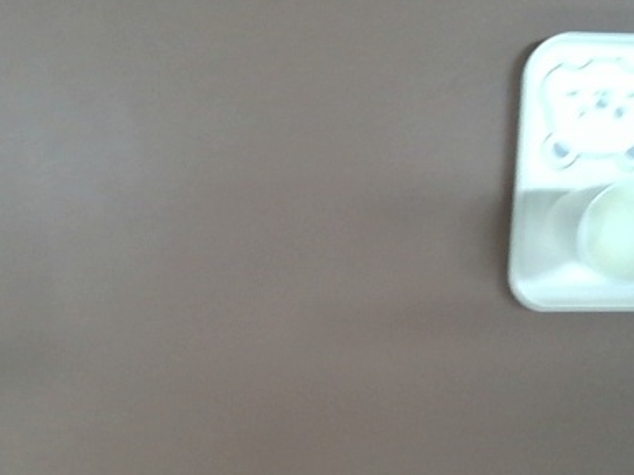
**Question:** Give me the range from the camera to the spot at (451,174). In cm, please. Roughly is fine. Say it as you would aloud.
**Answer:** fifty-four centimetres

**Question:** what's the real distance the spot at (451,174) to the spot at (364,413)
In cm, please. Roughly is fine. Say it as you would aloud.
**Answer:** twenty-two centimetres

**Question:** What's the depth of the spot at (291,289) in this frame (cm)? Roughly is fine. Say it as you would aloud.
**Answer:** fifty-four centimetres

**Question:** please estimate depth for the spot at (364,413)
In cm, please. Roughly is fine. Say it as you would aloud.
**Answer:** fifty-five centimetres

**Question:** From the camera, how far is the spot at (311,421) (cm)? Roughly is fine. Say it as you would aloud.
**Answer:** fifty-five centimetres

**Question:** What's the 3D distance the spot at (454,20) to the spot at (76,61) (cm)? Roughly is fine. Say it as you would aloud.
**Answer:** thirty centimetres

